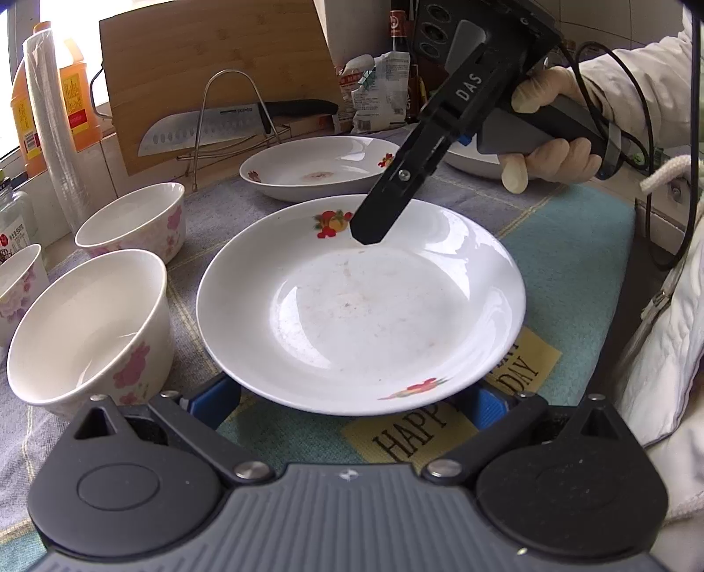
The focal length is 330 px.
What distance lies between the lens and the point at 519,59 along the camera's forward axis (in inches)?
5.37

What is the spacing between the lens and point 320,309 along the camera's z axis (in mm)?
194

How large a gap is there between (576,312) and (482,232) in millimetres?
88

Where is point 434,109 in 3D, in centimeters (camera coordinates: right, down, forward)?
(3.6, -7.8, 11.9)

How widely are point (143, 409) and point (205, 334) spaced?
5.9 cm

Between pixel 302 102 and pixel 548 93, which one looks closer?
pixel 548 93

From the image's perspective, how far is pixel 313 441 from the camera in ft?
0.45

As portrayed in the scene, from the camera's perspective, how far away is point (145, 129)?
0.32 meters

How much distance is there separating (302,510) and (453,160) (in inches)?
15.01

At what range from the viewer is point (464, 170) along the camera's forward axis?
1.159 ft

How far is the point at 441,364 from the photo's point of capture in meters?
0.15

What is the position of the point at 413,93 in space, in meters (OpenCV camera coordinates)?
(0.124, -0.386, 0.536)

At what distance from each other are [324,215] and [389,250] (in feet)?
0.18

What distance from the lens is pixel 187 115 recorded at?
0.34 meters

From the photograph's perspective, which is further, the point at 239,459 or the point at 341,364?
the point at 341,364

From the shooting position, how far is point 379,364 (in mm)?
159

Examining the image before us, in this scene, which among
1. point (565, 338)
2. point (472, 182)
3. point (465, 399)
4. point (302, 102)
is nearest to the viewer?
point (465, 399)

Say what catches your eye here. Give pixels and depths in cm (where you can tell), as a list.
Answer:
- cloth mat (572, 264): 22.4 cm
- wire rack (229, 119)
